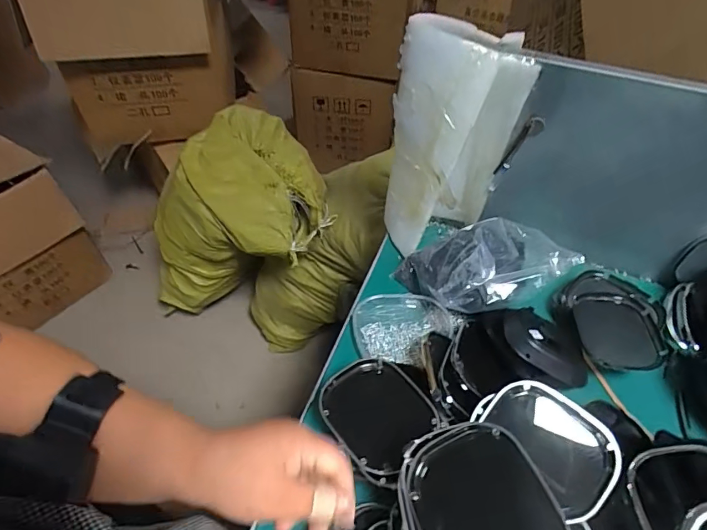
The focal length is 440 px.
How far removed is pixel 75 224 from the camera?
1569 mm

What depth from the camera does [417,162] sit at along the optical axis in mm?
693

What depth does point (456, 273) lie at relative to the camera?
2.013 ft

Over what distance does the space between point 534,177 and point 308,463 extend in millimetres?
556

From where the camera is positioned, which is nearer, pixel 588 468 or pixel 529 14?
pixel 588 468

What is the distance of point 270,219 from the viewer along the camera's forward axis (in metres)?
1.116

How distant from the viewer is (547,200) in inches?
28.06

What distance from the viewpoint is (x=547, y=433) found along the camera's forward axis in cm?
48.2

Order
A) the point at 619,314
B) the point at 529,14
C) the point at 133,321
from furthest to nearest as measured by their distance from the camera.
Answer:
the point at 133,321
the point at 529,14
the point at 619,314

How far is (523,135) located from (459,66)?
138mm

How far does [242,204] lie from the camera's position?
1148 mm

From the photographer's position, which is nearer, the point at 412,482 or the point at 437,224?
the point at 412,482

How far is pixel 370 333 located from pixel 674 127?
0.495 metres

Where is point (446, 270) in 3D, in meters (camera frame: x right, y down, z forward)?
(0.140, 0.008, 0.658)

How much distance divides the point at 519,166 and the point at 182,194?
0.917m

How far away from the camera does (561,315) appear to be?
0.668 metres

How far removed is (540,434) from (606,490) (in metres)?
0.081

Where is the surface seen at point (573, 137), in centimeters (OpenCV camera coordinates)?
(31.0, -17.9, 61.7)

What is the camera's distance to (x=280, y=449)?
32.4cm

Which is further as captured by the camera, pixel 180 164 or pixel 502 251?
pixel 180 164

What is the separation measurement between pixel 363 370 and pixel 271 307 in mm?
912

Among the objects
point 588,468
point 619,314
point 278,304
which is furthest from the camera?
point 278,304

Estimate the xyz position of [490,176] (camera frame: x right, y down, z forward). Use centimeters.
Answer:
(21.8, -14.1, 69.8)
